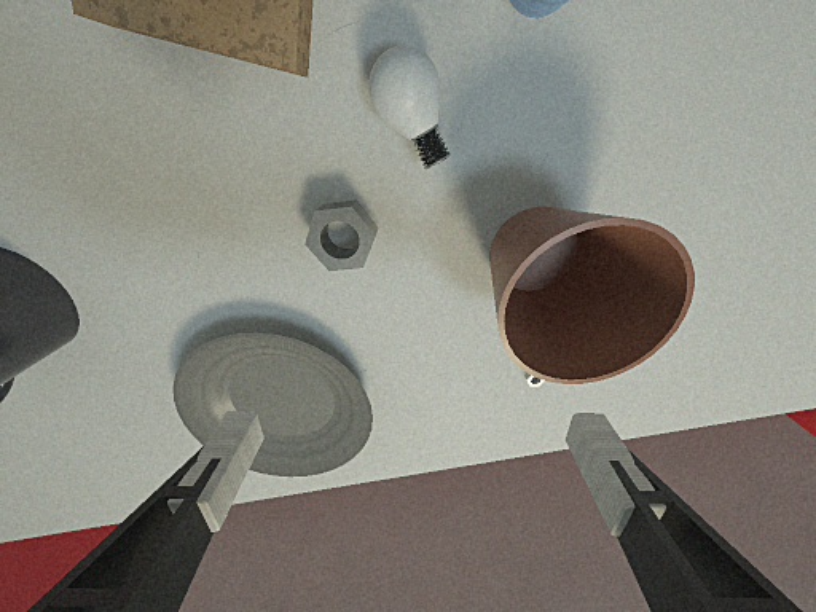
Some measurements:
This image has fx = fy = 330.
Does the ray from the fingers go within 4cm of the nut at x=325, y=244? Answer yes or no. No
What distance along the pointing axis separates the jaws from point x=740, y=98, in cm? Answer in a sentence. The forward distance from the fingertips along the approach axis to point x=740, y=98 is 13.9cm.
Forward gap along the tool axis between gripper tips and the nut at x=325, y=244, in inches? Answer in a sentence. Measured along the approach axis, the fingertips are short of the nut at x=325, y=244 by 5.0in.
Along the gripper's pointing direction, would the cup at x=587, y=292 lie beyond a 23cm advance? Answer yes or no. No
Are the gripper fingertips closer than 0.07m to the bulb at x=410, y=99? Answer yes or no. No
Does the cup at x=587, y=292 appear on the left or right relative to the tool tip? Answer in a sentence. With respect to the fingers, the cup at x=587, y=292 is located on the right.
